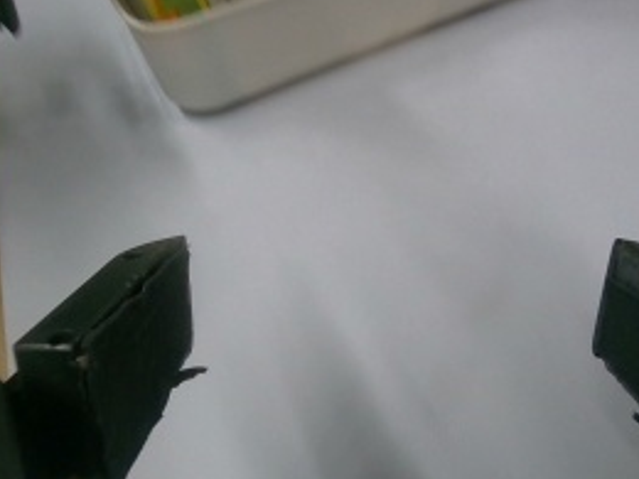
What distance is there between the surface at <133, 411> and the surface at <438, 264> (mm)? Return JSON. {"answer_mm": 128}
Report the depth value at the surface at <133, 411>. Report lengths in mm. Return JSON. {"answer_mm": 75}
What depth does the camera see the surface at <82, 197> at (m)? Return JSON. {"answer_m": 0.236}
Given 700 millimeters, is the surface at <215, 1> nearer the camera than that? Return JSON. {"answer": true}
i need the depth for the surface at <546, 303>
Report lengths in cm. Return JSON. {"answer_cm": 16.7}
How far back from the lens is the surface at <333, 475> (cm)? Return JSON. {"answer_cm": 14.5}
